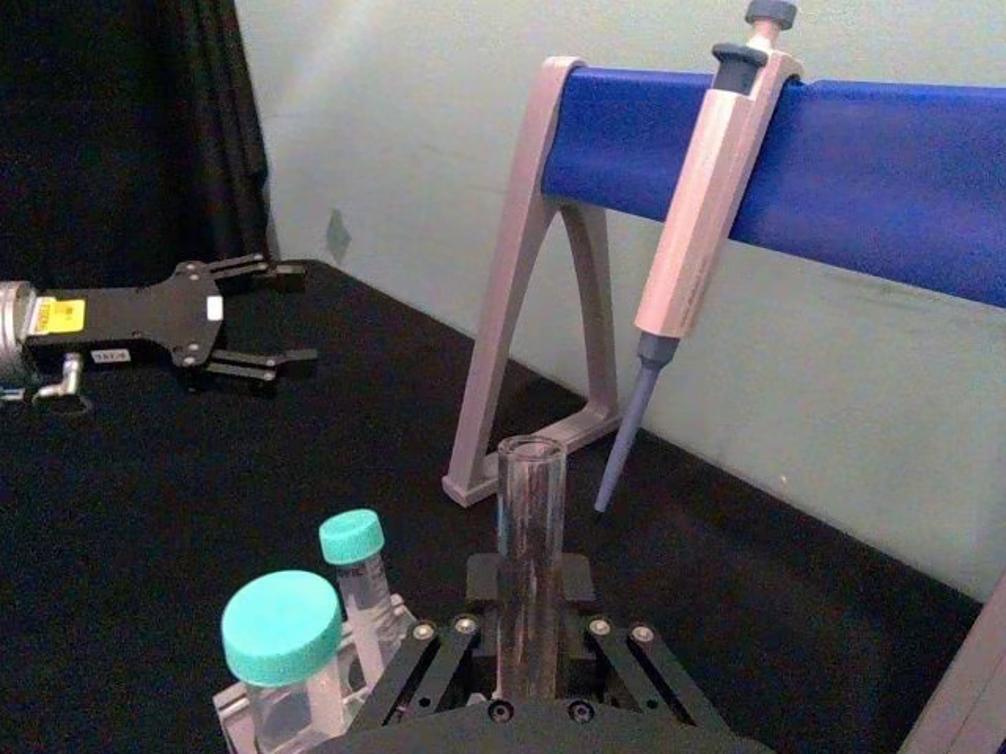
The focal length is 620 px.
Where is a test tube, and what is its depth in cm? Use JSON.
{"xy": [532, 462], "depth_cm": 13.9}
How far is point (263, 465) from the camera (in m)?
0.451
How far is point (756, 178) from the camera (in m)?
0.259
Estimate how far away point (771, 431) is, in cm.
42.3
